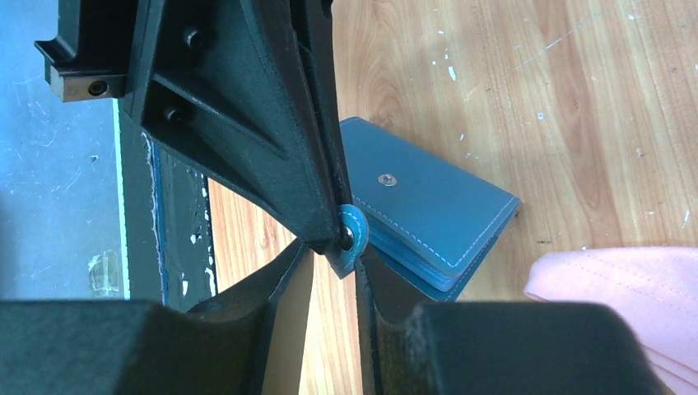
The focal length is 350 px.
**What's the range from the camera to point (283,20)? Reply in plain English.**
The camera is 3.9 inches from point (283,20).

**As seen in the photo, which lies farther from the camera: point (309,81) or point (196,374)? Reply in plain English.**
I'd go with point (309,81).

**From the camera's point of view, which is nearer: point (50,256) or point (238,43)? Reply in plain English.**
Point (238,43) is nearer.

